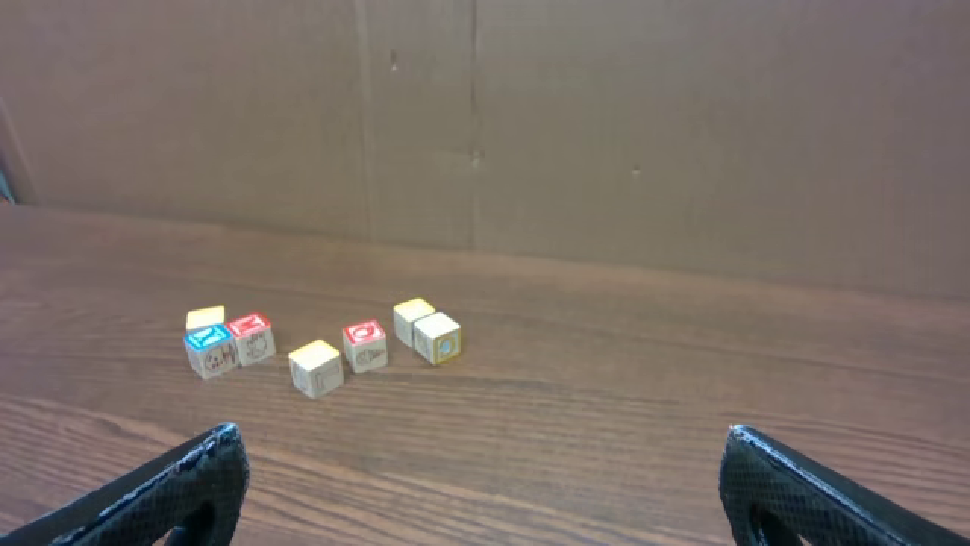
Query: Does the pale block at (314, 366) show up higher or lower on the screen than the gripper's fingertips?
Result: Higher
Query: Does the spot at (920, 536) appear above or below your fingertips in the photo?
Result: Below
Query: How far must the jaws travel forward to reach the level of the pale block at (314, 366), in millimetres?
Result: ~240 mm
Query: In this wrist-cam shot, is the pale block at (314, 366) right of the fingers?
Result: Nope
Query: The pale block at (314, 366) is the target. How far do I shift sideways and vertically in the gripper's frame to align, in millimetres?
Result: 129 mm to the left; 152 mm down
